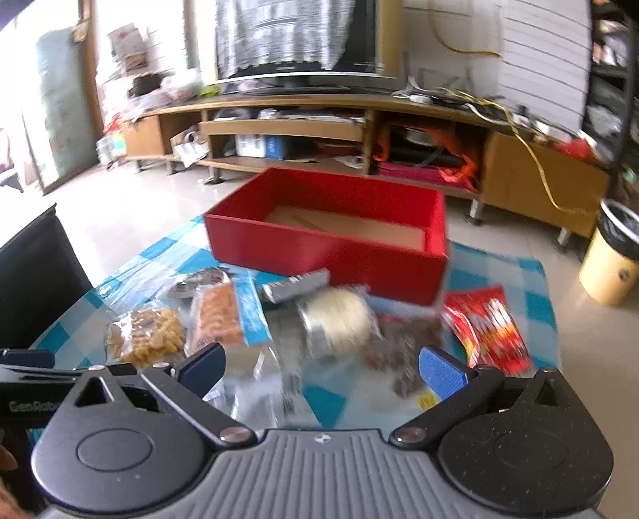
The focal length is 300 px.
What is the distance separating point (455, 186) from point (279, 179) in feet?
2.20

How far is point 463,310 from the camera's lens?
0.895 ft

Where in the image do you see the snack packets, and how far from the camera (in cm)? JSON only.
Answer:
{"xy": [336, 319], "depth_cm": 24.8}

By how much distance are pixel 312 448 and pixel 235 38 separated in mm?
1443

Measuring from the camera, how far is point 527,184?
0.72 m

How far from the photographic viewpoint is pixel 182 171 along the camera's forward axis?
1.45 metres

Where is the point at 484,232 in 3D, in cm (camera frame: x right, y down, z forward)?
(57.1, -15.8, 93.3)

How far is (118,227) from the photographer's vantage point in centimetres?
104.2

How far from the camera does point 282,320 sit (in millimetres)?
277

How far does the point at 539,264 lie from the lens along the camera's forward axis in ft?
1.26

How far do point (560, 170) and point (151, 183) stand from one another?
182.1 centimetres

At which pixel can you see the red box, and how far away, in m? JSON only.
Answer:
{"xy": [332, 244], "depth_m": 0.303}

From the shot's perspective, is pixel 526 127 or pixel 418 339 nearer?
pixel 418 339

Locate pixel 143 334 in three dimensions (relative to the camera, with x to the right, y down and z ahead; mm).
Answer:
(-164, 53, 236)

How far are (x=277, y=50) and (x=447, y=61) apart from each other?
68.8 cm

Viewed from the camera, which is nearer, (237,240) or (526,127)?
(237,240)

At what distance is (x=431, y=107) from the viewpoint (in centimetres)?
76.1

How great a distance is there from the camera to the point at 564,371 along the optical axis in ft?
1.66

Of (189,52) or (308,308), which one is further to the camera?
(189,52)
